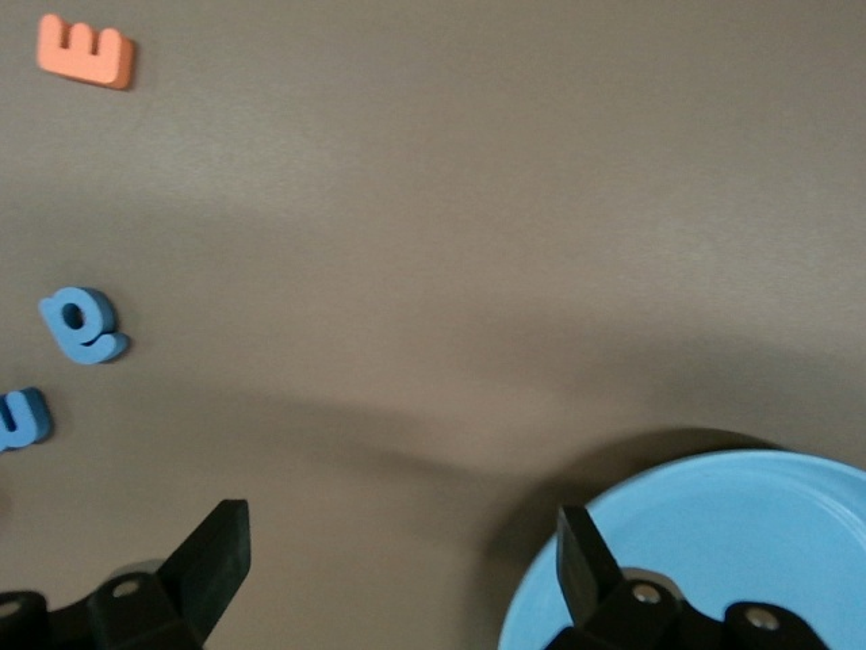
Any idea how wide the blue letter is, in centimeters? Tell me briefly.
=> Somewhere near 2.6 cm.
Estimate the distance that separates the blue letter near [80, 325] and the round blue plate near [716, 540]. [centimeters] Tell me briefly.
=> Roughly 29.0 cm in a straight line.
